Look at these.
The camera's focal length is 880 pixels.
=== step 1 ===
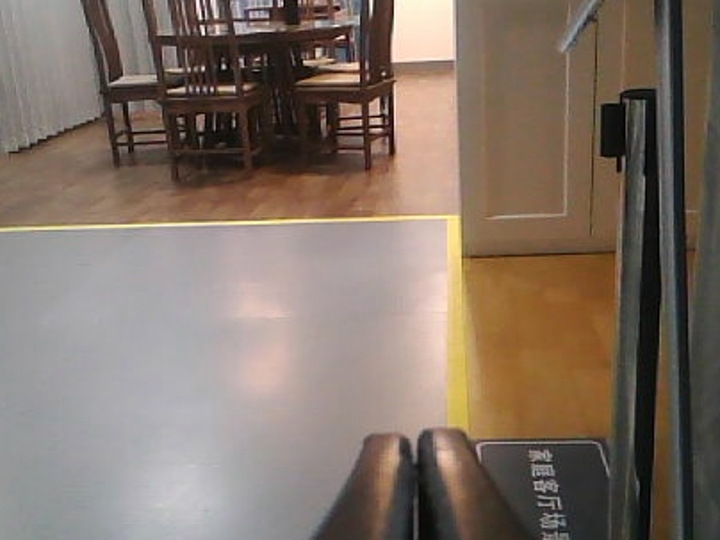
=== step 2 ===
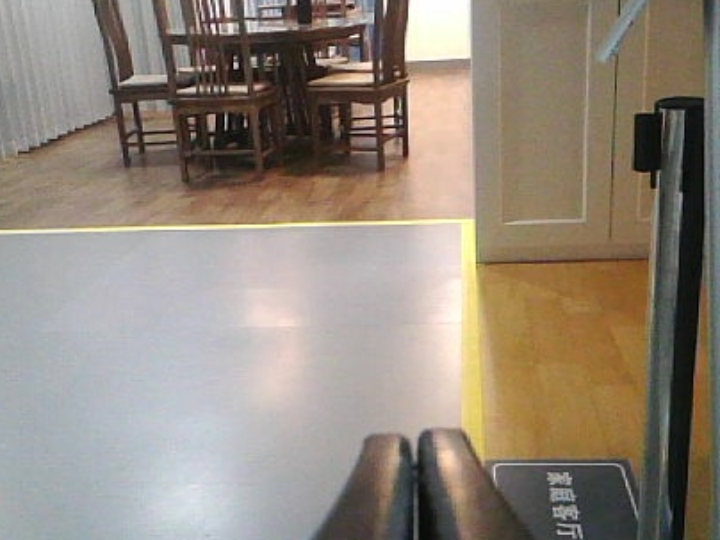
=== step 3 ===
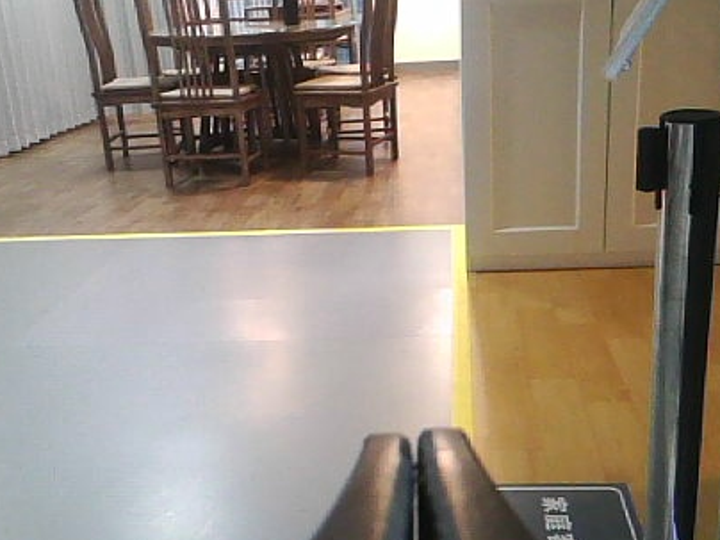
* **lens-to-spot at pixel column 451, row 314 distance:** 2.75 m
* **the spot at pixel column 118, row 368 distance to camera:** 2.57 m
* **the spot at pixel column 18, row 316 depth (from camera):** 3.05 m
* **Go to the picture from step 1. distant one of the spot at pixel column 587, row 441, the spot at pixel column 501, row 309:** The spot at pixel column 501, row 309
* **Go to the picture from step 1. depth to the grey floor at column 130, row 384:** 2.50 m
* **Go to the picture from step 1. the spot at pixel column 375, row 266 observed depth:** 3.31 m
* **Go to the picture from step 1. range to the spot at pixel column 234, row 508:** 1.86 m
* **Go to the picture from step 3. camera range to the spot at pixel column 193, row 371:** 2.50 m
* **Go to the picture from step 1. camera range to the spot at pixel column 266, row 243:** 3.71 m
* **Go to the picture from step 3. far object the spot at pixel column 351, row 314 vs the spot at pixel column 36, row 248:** The spot at pixel column 36, row 248
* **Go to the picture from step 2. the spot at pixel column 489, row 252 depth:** 3.28 m
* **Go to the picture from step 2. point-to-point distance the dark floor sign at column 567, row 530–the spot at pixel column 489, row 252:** 1.70 m
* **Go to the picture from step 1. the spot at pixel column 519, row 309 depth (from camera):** 2.79 m
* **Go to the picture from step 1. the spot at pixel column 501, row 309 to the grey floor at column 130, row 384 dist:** 1.14 m
